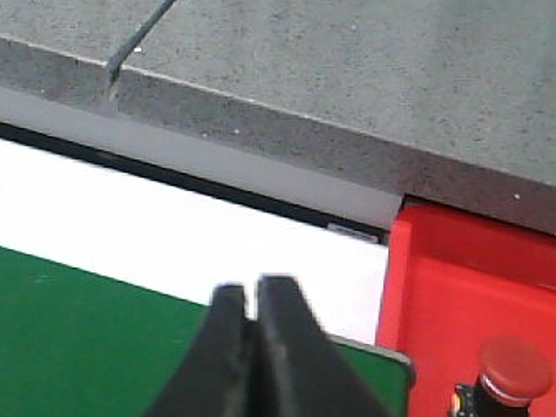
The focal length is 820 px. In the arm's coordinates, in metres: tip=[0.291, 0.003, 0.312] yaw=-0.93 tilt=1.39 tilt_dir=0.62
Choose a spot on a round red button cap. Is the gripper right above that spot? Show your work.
Round red button cap: pixel (516, 371)
Spot straight below the gripper: below the picture
Offset right in the picture ~ 0.160 m
Offset up in the picture ~ 0.211 m
Picture right, in the arm's axes = (cos(yaw), sin(yaw)) = (cos(-0.93), sin(-0.93)) = (0.598, -0.802)
Picture up, in the arm's axes = (-sin(yaw), cos(yaw)) = (0.802, 0.598)
Move = offset right * picture right + offset up * picture up = 0.160 * (0.598, -0.802) + 0.211 * (0.802, 0.598) = (0.265, -0.002) m
Target = tip + move = (0.291, 0.003) + (0.265, -0.002) = (0.556, 0.001) m
Length of the move = sqrt(0.265**2 + (-0.002)**2) = 0.265 m
Lined up (within 0.02 m)? 0.265 >= 0.02, so no
